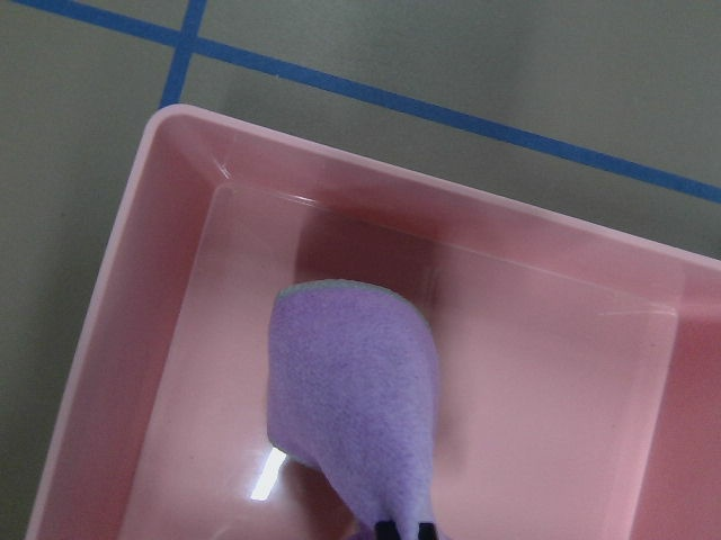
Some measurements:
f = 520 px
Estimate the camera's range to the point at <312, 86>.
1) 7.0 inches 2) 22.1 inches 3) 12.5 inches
3
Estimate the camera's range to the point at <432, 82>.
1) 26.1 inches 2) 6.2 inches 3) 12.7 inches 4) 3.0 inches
3
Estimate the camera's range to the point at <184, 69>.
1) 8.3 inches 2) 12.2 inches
2
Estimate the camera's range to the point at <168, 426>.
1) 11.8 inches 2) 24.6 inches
1
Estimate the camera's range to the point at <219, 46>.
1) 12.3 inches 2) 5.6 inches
1
